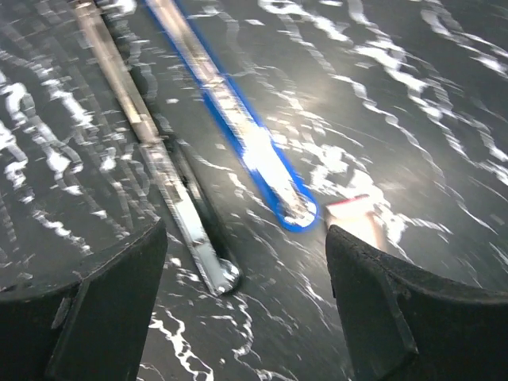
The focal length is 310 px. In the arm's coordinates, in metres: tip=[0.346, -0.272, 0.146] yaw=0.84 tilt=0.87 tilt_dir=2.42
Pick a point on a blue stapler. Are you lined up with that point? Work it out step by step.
Blue stapler: at (238, 127)
Spot straight below the gripper: (249, 212)
Gap right in the picture ≈ -0.009 m
Gap up in the picture ≈ 0.071 m
Picture right, in the arm's axes = (cos(yaw), sin(yaw)) = (cos(0.84), sin(0.84)) = (0.667, 0.745)
Picture up, in the arm's axes = (-sin(yaw), cos(yaw)) = (-0.745, 0.667)
Move = gap right × picture right + gap up × picture up = -0.009 × (0.667, 0.745) + 0.071 × (-0.745, 0.667) = (-0.059, 0.041) m
Target = tip + move = (0.346, -0.272) + (-0.059, 0.041) = (0.287, -0.231) m
Length of the move = √((-0.059)² + 0.041²) = 0.072 m
Lined up (within 0.02 m)? 0.072 ≥ 0.02, so no
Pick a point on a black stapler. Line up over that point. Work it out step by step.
Black stapler: at (171, 206)
Spot straight below the gripper: (249, 212)
Gap right in the picture ≈ -0.064 m
Gap up in the picture ≈ 0.007 m
Picture right, in the arm's axes = (cos(yaw), sin(yaw)) = (cos(0.84), sin(0.84)) = (0.667, 0.745)
Picture up, in the arm's axes = (-sin(yaw), cos(yaw)) = (-0.745, 0.667)
Move = gap right × picture right + gap up × picture up = -0.064 × (0.667, 0.745) + 0.007 × (-0.745, 0.667) = (-0.048, -0.043) m
Target = tip + move = (0.346, -0.272) + (-0.048, -0.043) = (0.298, -0.315) m
Length of the move = √((-0.048)² + (-0.043)²) = 0.064 m
Lined up before the move (within 0.02 m)? 0.064 ≥ 0.02, so no
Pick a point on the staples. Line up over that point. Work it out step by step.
Staples: at (357, 214)
Spot straight below the gripper: (249, 212)
Gap right in the picture ≈ 0.096 m
Gap up in the picture ≈ -0.001 m
Picture right, in the arm's axes = (cos(yaw), sin(yaw)) = (cos(0.84), sin(0.84)) = (0.667, 0.745)
Picture up, in the arm's axes = (-sin(yaw), cos(yaw)) = (-0.745, 0.667)
Move = gap right × picture right + gap up × picture up = 0.096 × (0.667, 0.745) + (-0.001) × (-0.745, 0.667) = (0.065, 0.071) m
Target = tip + move = (0.346, -0.272) + (0.065, 0.071) = (0.411, -0.201) m
Length of the move = √(0.065² + 0.071²) = 0.096 m
Lined up before the move (within 0.02 m)? 0.096 ≥ 0.02, so no
